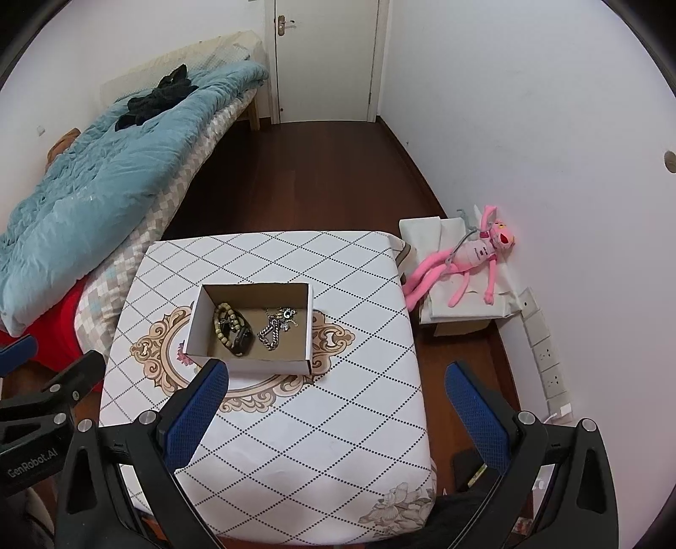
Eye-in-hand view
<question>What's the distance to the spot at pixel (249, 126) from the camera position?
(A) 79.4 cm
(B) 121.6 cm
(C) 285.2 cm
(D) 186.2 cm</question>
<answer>(D)</answer>
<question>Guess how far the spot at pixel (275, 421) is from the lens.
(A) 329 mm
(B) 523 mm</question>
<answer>(A)</answer>
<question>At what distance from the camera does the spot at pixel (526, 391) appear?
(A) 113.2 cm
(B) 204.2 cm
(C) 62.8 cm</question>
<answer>(C)</answer>
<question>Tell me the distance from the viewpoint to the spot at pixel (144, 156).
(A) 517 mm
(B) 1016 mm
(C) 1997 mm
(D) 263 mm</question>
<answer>(A)</answer>
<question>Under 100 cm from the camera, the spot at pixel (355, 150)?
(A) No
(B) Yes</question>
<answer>(A)</answer>
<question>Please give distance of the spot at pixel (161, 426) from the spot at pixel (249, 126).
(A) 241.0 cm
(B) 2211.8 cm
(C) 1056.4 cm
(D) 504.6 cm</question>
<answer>(A)</answer>
